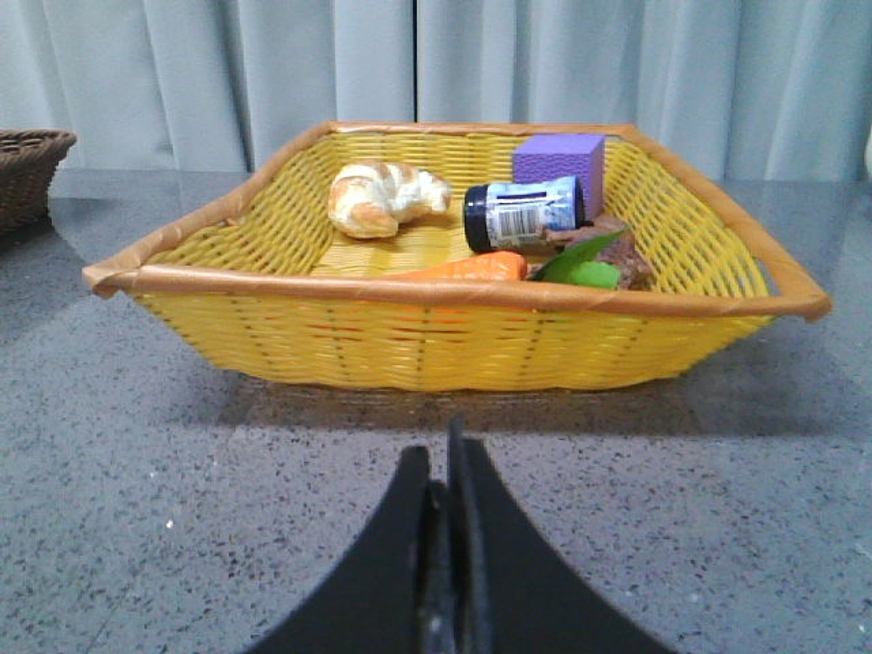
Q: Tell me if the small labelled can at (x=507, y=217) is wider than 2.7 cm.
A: Yes
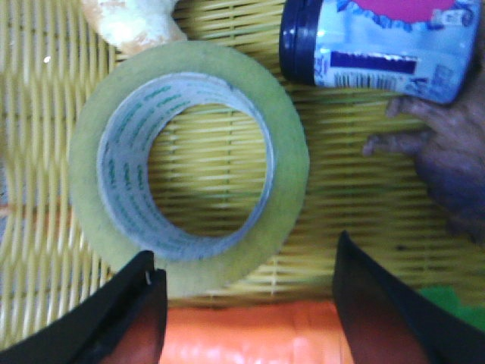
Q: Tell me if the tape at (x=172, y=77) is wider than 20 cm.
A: No
